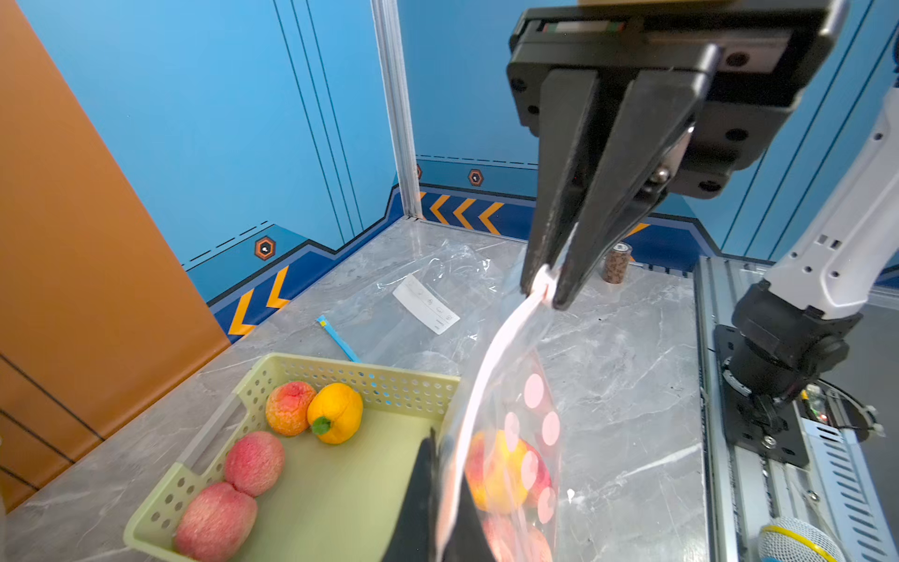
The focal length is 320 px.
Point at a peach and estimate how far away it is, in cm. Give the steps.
Pixel: (220, 516)
Edges: (186, 509), (245, 538)
Size in pixels = sqrt((245 - 186)**2 + (538 - 509)**2) = 66 px
Actual size ~ 6.4 cm
Depth = focal length * actual size / size in pixels = 320 * 6.4 / 66 = 31.0 cm
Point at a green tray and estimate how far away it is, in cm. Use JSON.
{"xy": [329, 510], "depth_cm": 35.4}
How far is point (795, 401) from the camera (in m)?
0.403
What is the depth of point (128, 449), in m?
0.438
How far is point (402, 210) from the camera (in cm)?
98.6
